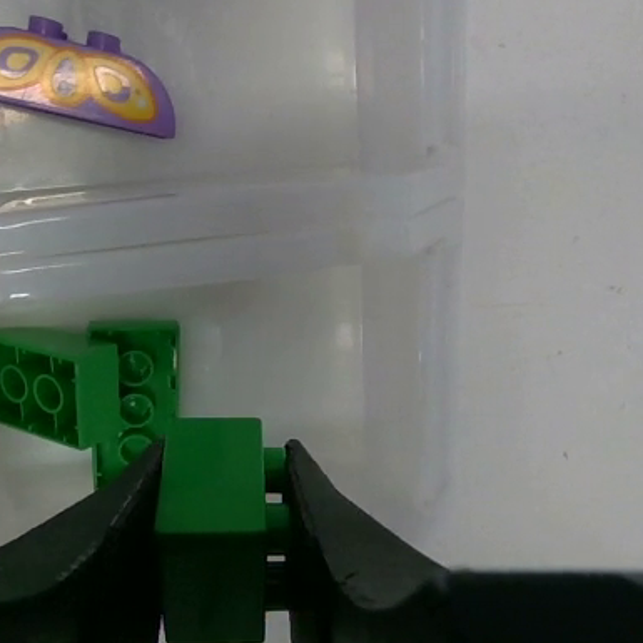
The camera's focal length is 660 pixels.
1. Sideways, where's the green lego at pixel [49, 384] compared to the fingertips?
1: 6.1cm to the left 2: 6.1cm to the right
1
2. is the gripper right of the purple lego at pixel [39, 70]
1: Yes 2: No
1
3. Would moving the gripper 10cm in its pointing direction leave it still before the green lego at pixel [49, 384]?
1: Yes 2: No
2
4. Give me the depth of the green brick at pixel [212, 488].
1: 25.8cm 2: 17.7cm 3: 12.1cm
3
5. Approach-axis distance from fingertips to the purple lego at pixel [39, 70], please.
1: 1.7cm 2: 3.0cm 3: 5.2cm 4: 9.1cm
4
